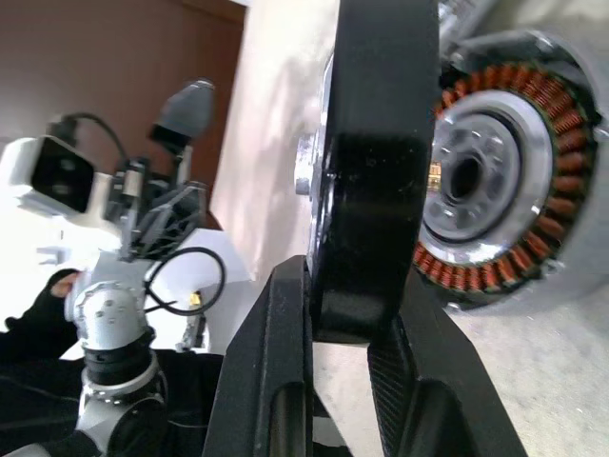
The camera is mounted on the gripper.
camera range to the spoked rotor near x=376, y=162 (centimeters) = 5.6
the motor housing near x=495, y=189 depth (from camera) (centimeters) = 12.8
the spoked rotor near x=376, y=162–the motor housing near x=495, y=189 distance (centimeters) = 9.2
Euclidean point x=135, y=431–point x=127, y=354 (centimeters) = 6.3
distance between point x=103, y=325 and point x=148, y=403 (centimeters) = 8.5
